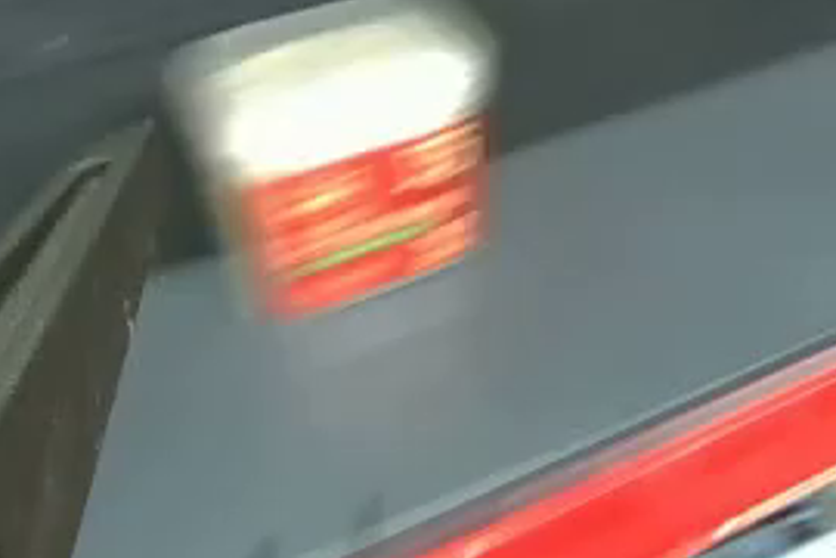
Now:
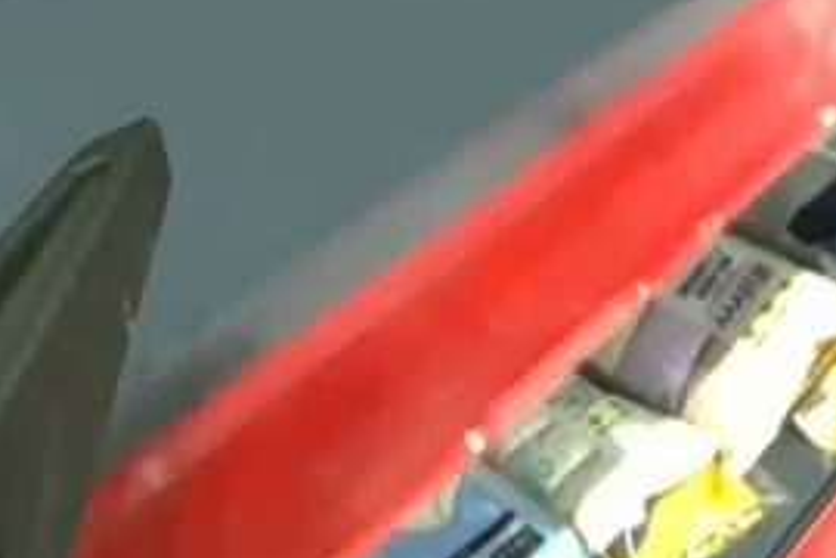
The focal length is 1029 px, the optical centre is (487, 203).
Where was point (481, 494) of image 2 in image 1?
hidden
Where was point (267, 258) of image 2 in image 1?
[835, 316]
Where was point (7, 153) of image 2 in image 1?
[680, 216]
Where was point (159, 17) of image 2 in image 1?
[754, 147]
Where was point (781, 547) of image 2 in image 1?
out of view
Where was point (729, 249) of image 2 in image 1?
out of view
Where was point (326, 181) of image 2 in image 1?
out of view
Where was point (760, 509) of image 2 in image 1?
out of view
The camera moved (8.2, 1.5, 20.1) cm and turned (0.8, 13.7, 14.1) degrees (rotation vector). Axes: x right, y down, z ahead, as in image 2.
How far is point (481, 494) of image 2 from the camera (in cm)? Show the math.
In image 1: hidden, so can't triangulate
Depth ≈ 58.5 cm
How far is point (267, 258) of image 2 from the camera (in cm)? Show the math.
In image 1: (835, 316)
Lens distortion: small
With the camera's turn undone = (835, 316) rotated by (-0.8, -13.7, -14.1) degrees = (597, 270)
Parallax in x = 597 - 267 = 330 px
Pixels from centre = 597 - 487 = 110 px
Depth = (focal length · move right - pixels from centre · move ahead) / parallax = (1029 · 8.2 - 110 · 20.1) / 330 = (8437.8 - 2211) / 330 = 6226.8 / 330 = 18.9 cm
